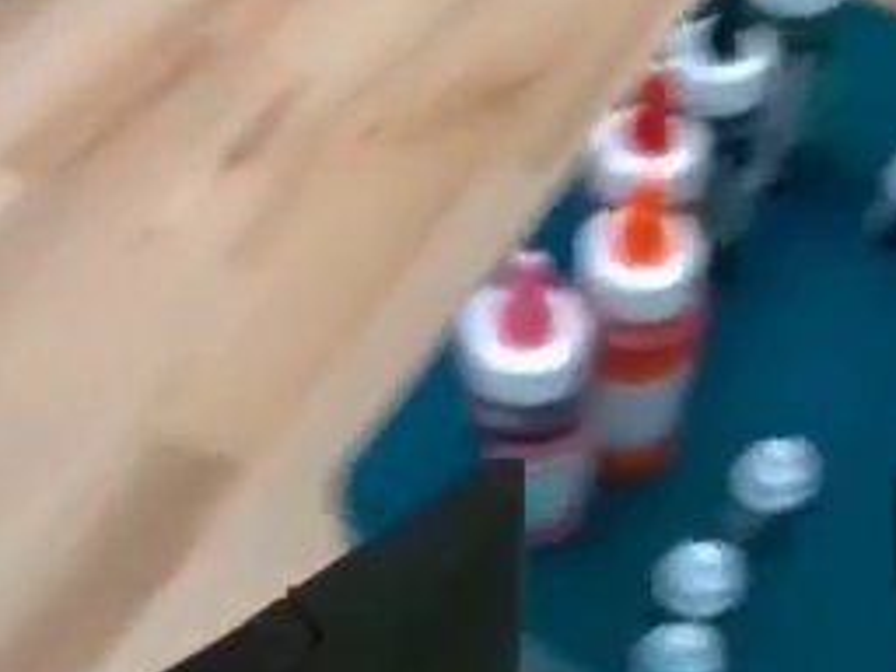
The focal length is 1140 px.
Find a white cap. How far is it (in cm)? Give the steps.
Pixel: (775, 467)
Edges: (733, 476), (820, 476)
Size in pixels = 820 − 733 = 87 px
Physical size ≈ 2.6 cm
Depth = focal length × physical size ÷ size in pixels = 1140 × 2.6 ÷ 87 = 34.1 cm
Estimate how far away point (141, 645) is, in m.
0.31
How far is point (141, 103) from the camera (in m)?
0.42
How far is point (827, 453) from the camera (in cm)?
36.1
